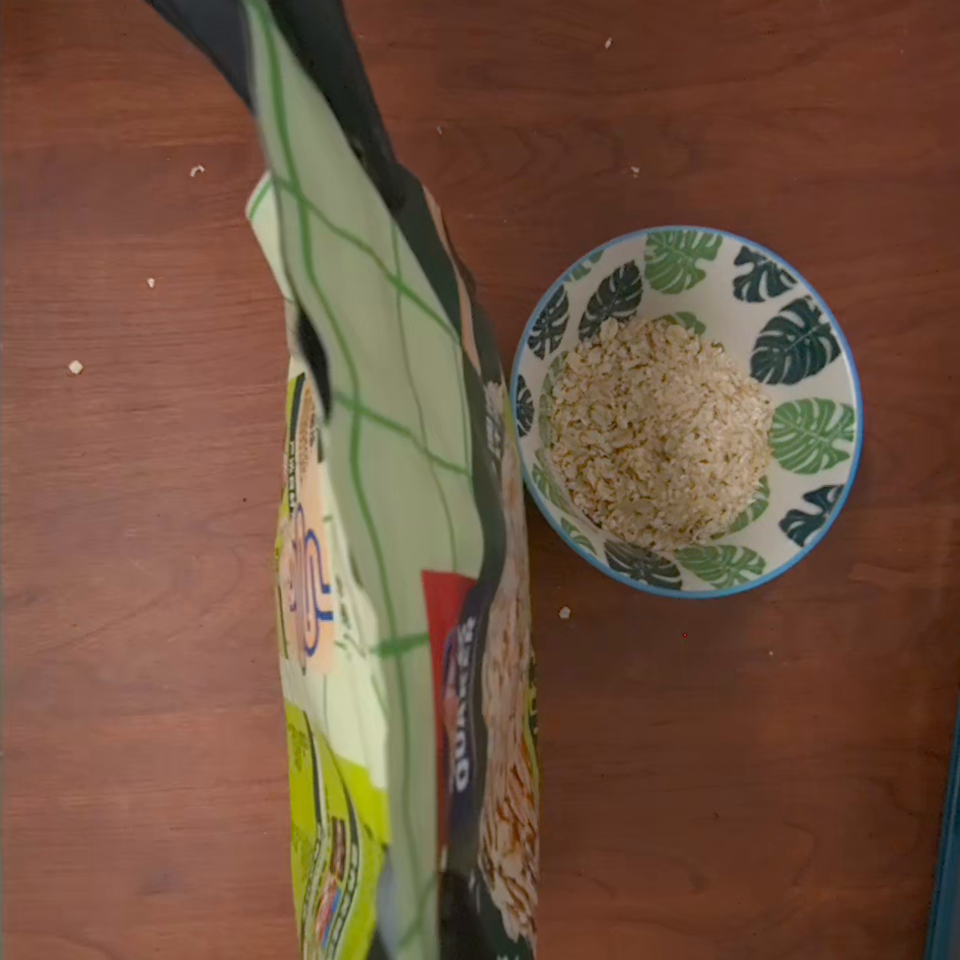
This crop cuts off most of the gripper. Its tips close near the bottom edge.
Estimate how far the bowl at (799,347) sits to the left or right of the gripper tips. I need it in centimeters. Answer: Close to 13.5 centimeters right.
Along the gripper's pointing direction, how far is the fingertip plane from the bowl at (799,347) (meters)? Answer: 0.190 meters ahead.
